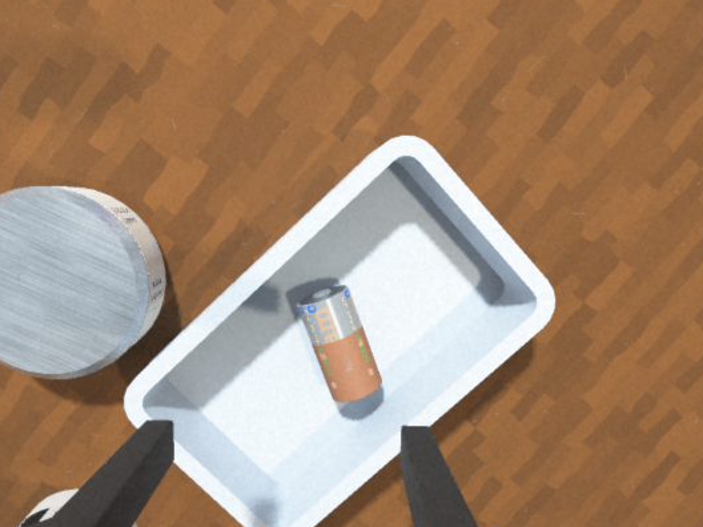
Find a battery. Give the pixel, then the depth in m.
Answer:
(340,344), 0.234 m

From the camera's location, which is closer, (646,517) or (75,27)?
(75,27)

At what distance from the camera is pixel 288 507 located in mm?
247

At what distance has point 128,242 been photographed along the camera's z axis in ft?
0.713

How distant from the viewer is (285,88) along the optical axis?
246mm

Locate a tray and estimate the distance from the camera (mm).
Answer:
(414,317), 262 mm

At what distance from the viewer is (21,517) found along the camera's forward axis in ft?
0.865

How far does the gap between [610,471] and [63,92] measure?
1.112ft

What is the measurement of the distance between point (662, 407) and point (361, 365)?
0.170m

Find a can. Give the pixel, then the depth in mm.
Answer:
(56, 280), 215 mm

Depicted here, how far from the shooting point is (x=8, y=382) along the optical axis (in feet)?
0.833

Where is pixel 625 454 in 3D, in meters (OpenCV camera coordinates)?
(0.148, 0.104, 0.285)

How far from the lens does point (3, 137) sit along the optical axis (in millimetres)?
239

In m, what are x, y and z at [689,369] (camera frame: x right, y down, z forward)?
(0.178, 0.056, 0.281)

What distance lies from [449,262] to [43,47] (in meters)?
0.215

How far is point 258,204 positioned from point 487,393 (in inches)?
6.04

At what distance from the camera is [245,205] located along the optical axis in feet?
0.826

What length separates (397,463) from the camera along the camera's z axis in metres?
0.276
